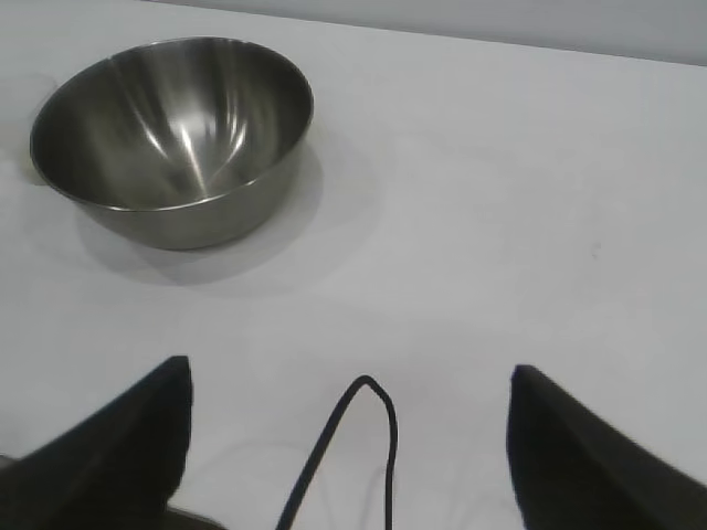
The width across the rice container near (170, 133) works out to 7.9 inches.
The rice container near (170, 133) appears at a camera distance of 20.6 inches.
